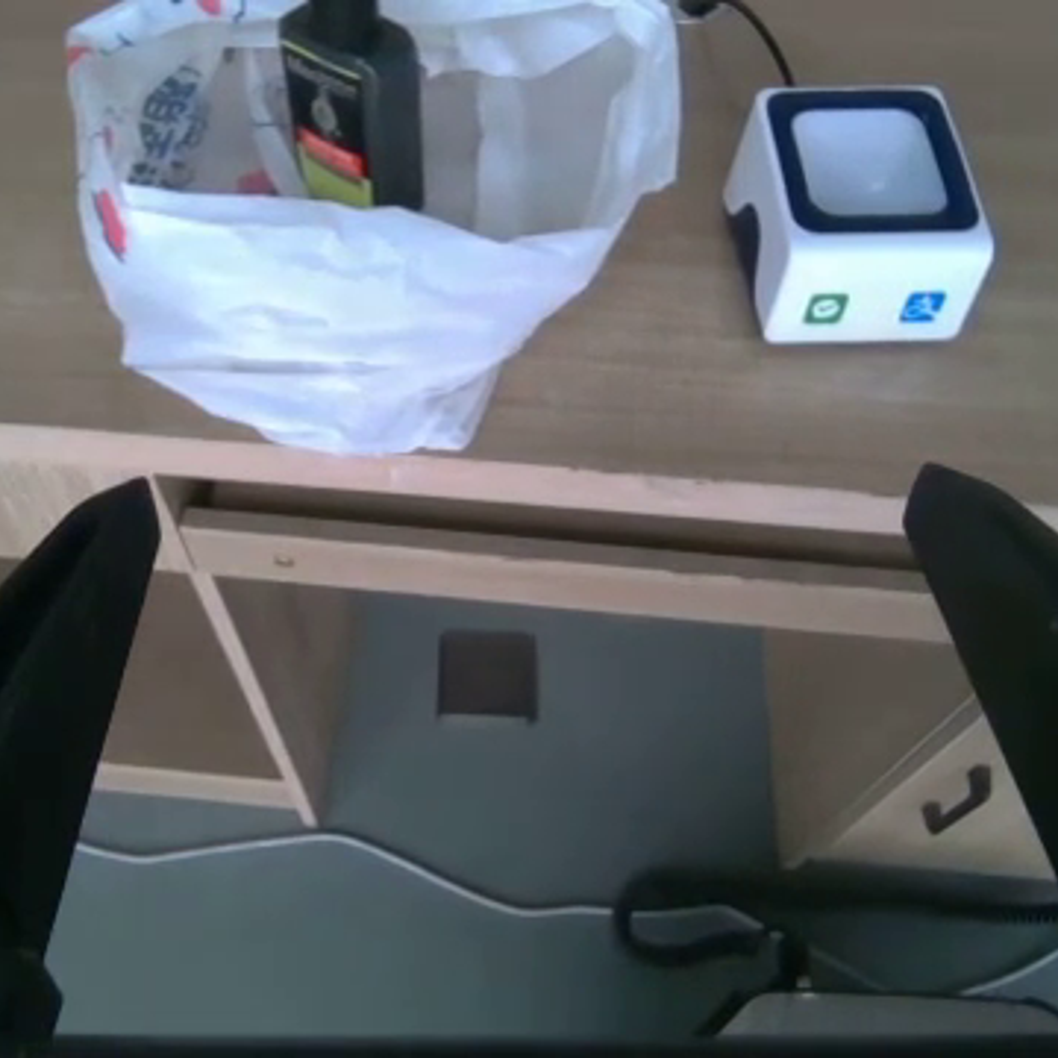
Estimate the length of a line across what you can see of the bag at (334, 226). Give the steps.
True size ≈ 22.5 cm
Edges: (83, 226), (621, 226)
Apparent size = 621 − 83 = 538 px
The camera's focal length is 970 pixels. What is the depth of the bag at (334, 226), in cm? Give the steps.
Depth = focal length × true size / apparent size = 970 × 22.5 / 538 = 40.6 cm
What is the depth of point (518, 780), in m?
1.074
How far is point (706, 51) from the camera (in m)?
0.608
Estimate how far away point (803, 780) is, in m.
0.966
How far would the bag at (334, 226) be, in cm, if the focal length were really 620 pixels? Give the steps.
Depth = focal length × true size / apparent size = 620 × 22.5 / 538 = 25.9 cm
